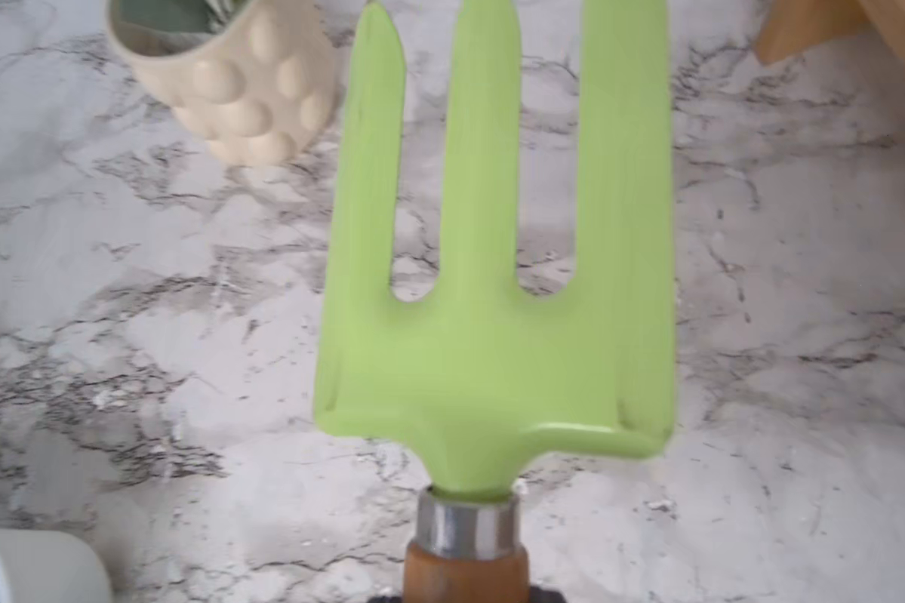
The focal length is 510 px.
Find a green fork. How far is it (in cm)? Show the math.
Position in the image: (494, 375)
Edge pixels: (319, 360), (673, 357)
Span in the image = √((673 - 319)² + (360 - 357)²) = 354 px
Physical span ≈ 6.0 cm
Distance from the camera = focal length × physical span / span in the image = 510 × 6.0 / 354 = 8.6 cm
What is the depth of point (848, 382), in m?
0.22
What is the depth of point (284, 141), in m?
0.28
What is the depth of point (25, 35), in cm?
36.7
